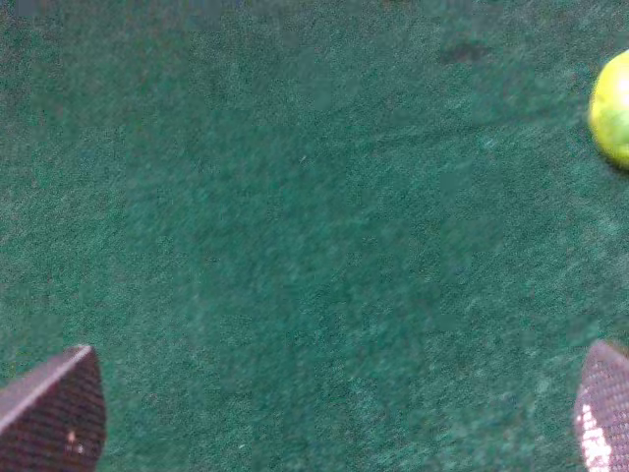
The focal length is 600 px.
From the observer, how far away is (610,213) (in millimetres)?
406

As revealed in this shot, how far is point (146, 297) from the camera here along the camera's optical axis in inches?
15.69

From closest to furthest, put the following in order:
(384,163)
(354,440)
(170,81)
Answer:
(354,440) → (384,163) → (170,81)

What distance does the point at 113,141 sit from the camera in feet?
1.537

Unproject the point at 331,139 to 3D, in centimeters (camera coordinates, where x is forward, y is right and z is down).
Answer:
(45.3, 1.4, -7.1)

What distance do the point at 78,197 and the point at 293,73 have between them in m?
0.194

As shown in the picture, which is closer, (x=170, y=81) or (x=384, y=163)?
(x=384, y=163)

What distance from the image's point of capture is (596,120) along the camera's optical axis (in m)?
0.415

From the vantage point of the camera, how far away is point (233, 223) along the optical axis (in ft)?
1.385

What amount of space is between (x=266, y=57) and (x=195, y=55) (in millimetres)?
62

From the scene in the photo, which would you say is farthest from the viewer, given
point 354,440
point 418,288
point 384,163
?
point 384,163

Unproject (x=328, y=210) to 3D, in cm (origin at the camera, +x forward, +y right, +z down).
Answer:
(42.1, 1.1, -1.6)

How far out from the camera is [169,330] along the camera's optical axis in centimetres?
38.5

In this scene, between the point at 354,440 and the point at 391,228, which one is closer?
the point at 354,440

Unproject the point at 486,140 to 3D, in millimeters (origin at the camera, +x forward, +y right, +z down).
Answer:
(442, 127, -68)

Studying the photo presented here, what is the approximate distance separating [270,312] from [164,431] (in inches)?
3.70

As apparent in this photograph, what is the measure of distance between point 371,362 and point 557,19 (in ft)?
1.090

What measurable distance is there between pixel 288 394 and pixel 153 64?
306 mm

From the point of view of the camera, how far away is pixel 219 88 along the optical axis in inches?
19.23

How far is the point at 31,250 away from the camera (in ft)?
1.393

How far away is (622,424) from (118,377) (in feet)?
1.080

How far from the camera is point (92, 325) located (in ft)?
1.284

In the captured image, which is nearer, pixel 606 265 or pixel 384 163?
pixel 606 265
